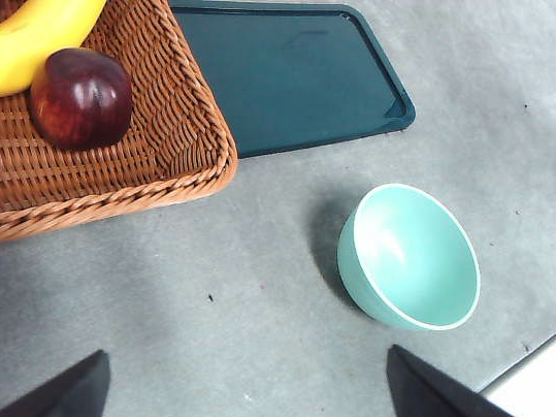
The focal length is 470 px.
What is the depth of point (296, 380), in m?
0.337
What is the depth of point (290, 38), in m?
0.479
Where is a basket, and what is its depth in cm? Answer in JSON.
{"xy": [192, 155], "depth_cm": 32.6}
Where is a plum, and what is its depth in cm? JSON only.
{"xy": [79, 98], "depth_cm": 27.6}
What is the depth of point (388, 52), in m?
0.548
